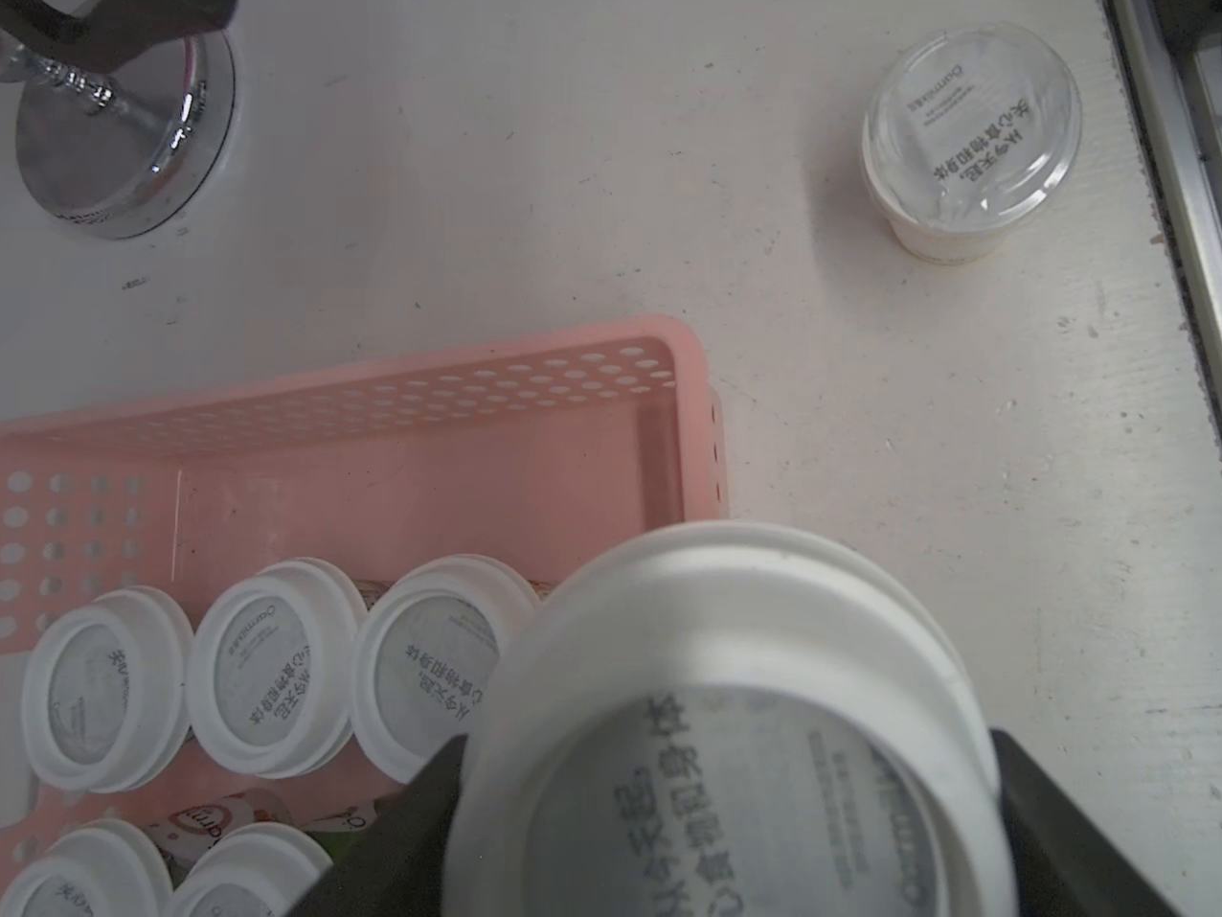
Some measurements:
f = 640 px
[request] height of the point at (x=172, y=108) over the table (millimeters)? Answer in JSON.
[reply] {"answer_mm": 17}
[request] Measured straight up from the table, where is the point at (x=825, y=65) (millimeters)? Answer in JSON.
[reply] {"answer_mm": 0}
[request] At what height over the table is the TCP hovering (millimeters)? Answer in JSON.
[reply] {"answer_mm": 180}
